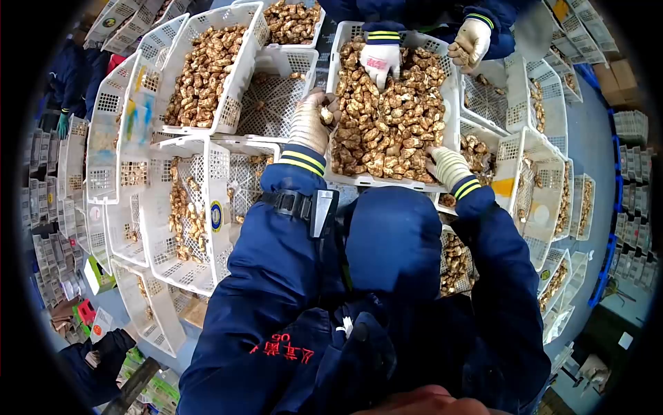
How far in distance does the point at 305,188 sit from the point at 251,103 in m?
0.704

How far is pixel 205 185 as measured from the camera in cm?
47.0

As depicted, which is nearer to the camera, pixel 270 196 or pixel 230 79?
pixel 270 196

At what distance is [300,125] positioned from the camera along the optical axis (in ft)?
1.006

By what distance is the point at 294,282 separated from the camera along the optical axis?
0.274 meters

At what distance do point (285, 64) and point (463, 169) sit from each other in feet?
2.362

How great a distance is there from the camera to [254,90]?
747 millimetres

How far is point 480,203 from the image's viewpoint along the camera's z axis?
13.84 inches

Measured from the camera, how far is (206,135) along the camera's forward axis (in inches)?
18.06

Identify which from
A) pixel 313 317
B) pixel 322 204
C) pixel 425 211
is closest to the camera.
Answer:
pixel 313 317

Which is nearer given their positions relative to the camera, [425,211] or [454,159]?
[425,211]

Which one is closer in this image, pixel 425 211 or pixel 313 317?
pixel 313 317

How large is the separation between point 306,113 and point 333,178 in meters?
0.215

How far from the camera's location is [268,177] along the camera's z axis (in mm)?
291

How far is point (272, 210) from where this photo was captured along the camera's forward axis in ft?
0.940

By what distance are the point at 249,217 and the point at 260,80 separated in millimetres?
716

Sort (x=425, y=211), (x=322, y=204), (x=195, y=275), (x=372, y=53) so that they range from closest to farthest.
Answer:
(x=322, y=204)
(x=425, y=211)
(x=372, y=53)
(x=195, y=275)

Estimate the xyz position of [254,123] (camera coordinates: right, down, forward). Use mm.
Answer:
(-362, -334, 766)

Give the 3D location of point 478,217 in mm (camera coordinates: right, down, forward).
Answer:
(259, 25, 344)

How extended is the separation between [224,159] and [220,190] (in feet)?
0.329

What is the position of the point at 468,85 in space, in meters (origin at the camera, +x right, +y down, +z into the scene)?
(0.595, -0.566, 0.753)

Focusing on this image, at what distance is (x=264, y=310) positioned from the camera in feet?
0.708

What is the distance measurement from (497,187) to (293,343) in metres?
0.771
